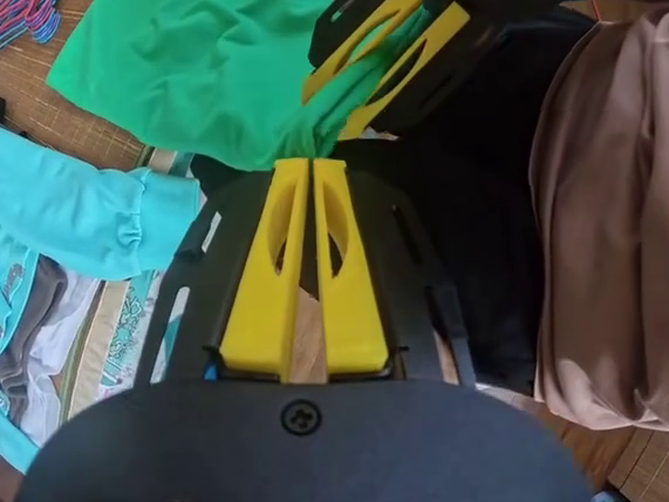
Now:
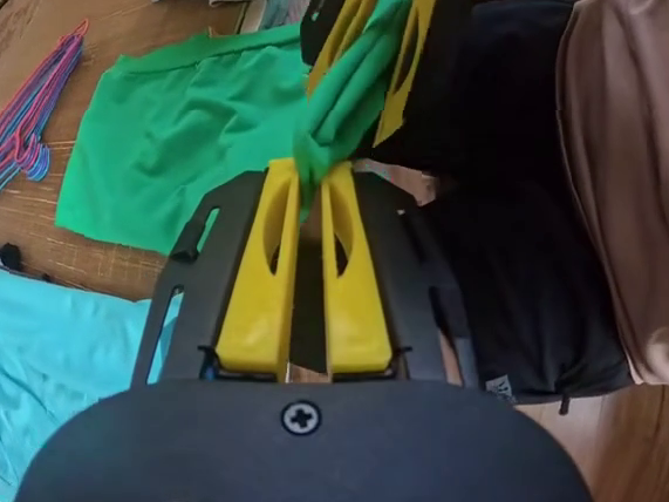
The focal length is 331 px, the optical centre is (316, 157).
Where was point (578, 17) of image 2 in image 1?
[597, 33]
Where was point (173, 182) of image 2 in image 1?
[163, 70]
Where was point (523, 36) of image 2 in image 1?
[532, 35]
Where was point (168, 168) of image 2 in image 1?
[161, 56]
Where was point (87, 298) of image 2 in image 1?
[56, 159]
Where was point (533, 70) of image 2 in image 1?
[530, 69]
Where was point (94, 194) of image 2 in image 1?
[89, 64]
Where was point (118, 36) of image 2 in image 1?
out of view
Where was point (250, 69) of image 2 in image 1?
out of view
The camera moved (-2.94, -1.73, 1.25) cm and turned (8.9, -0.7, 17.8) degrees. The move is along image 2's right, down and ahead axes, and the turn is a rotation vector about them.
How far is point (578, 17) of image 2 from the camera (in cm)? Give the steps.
Match in image 1: (597, 33)
Lens distortion: too large to triangulate
Depth by eye ≈ 24.8 cm
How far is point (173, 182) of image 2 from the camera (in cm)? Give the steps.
Match in image 1: (163, 70)
Lens distortion: too large to triangulate
Depth by eye ≈ 38.5 cm
